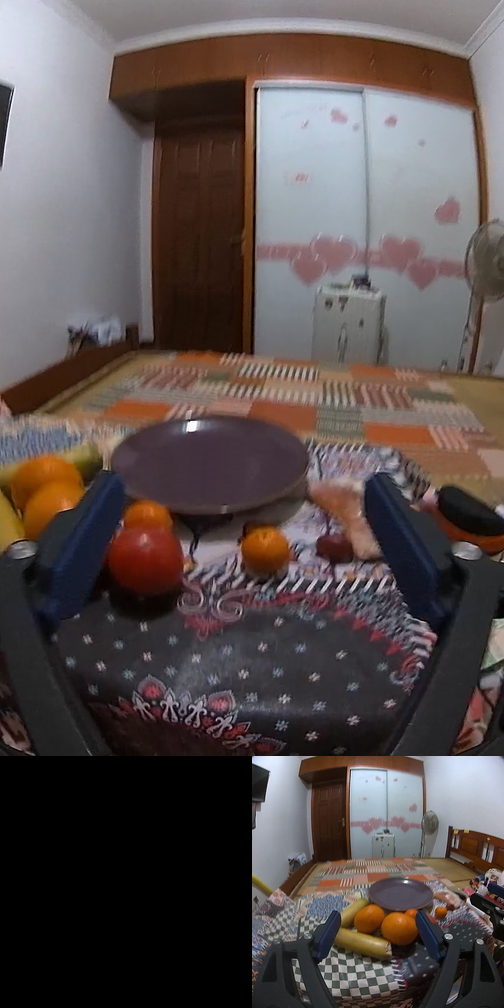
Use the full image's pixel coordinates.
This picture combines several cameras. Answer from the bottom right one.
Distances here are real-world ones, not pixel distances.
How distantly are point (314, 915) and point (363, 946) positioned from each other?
0.179 meters

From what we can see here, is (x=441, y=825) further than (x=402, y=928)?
Yes

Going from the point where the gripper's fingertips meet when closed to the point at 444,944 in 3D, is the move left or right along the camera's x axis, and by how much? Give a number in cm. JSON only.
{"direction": "right", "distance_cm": 4.3}

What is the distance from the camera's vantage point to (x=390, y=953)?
16.5 cm

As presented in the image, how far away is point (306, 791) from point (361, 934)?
3.166 m

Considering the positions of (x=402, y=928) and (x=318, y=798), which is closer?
(x=402, y=928)

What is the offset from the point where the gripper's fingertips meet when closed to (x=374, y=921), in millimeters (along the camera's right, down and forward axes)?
(-7, 37, 75)

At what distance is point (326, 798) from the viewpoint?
2069 mm

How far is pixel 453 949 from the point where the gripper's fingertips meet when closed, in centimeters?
9.1

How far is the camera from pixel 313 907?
1.029ft

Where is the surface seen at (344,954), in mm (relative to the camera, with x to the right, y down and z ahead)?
(-62, 134, 184)

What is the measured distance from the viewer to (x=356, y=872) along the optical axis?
1061 mm

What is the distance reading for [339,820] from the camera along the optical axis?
7.769 ft

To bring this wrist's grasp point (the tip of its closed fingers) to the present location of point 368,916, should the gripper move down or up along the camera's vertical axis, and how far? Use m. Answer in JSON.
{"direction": "down", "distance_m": 0.028}

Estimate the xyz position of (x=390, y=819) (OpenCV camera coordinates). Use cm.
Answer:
(23.4, -118.1, 201.9)

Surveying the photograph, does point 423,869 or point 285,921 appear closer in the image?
point 285,921

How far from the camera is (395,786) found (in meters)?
1.722

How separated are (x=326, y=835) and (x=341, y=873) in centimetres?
198.2

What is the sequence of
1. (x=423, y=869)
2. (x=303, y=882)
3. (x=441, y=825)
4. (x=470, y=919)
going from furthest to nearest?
(x=441, y=825) > (x=423, y=869) > (x=303, y=882) > (x=470, y=919)

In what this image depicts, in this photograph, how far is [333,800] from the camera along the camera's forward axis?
6.988ft

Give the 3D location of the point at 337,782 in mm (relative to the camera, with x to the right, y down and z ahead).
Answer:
(-961, -2304, 1928)

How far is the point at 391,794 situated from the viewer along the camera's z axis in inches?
70.71

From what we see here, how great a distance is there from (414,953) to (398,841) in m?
2.265

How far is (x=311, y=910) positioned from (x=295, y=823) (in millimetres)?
2248

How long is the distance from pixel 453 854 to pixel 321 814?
280.0cm

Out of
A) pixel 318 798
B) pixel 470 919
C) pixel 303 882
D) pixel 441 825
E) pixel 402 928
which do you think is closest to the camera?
pixel 402 928

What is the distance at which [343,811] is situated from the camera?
2.289m
